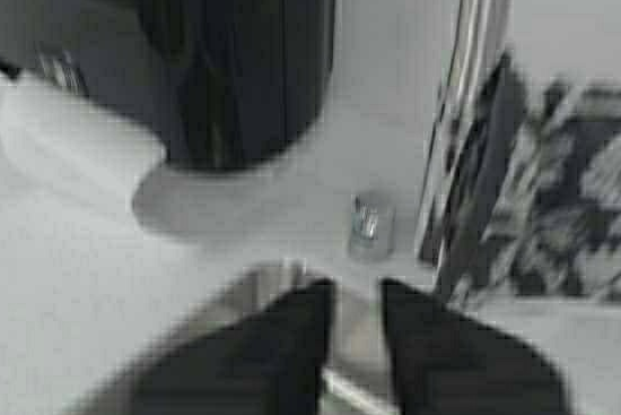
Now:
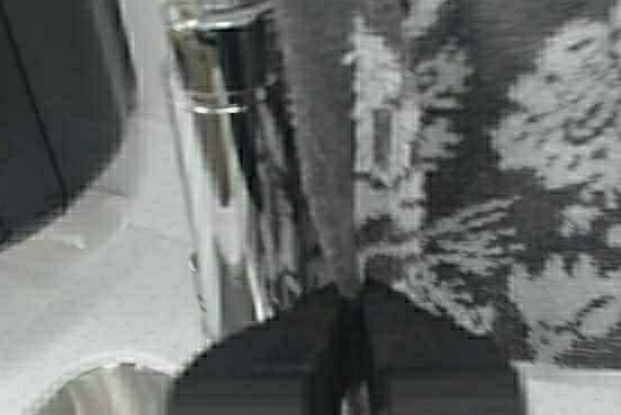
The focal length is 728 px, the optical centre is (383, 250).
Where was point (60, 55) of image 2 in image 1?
[315, 66]
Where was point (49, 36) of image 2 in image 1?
[312, 55]
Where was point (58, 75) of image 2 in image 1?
[310, 78]
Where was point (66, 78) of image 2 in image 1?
[314, 80]
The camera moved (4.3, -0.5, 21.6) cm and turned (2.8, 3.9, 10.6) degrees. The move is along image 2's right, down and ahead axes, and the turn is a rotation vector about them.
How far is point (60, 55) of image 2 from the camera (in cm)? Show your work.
Match in image 1: (315, 66)
Lens distortion: small
Without the rotation = (315, 66) rotated by (-2.8, -3.9, -10.6) degrees = (236, 122)
Disparity in x = 236 − 60 = 176 px
Pixels from centre = 236 − 383 = -147 px
Depth = (focal length × move right − pixels from centre × move ahead) ÷ disparity = (728 × 4.3 − (-147) × 21.6) ÷ 176 = (3130.4 − (-3175.2)) ÷ 176 = 6305.6 ÷ 176 = 35.8 cm
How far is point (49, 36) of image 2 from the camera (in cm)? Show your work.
Match in image 1: (312, 55)
Lens distortion: small
Without the rotation = (312, 55) rotated by (-2.8, -3.9, -10.6) degrees = (231, 111)
Disparity in x = 231 − 49 = 182 px
Pixels from centre = 231 − 383 = -152 px
Depth = (focal length × move right − pixels from centre × move ahead) ÷ disparity = (728 × 4.3 − (-152) × 21.6) ÷ 182 = (3130.4 − (-3283.2)) ÷ 182 = 6413.6 ÷ 182 = 35.2 cm
